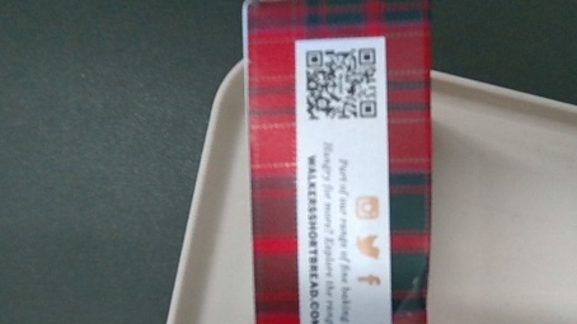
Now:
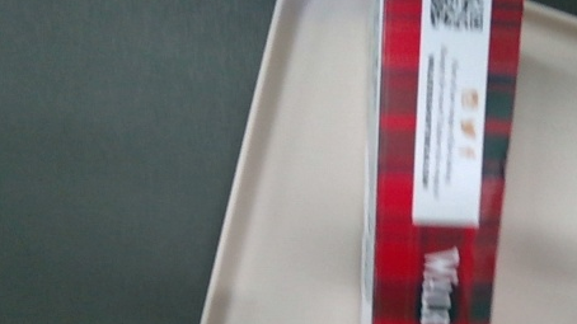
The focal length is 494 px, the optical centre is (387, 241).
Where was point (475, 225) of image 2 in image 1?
moved
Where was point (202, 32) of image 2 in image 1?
[135, 143]
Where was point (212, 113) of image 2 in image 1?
[147, 227]
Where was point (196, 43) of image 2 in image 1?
[128, 155]
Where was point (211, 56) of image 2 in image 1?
[145, 167]
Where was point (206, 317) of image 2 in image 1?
out of view
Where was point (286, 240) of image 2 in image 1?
out of view
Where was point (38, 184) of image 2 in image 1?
out of view
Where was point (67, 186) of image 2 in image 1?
out of view
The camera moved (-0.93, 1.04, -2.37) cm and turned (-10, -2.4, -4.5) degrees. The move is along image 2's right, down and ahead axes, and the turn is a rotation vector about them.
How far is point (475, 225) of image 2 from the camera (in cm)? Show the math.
Same point in image 1: it moved, so can't triangulate
Depth ≈ 15.4 cm
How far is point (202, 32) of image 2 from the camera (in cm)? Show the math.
Same point in image 1: (135, 143)
Lens distortion: small
With the camera's turn undone = (135, 143) rotated by (10, 2.4, 4.5) degrees = (160, 32)
Shift in x = 160 - 202 = -42 px
Pixels from centre = 160 - 387 = -227 px
Depth = (focal length · move right - pixels from centre · move ahead) / shift = (494 · (-0.93) - (-227) · (-2.37)) / (-42) = (-459.42 - 537.99) / (-42) = -997.41 / (-42) = 23.7 cm
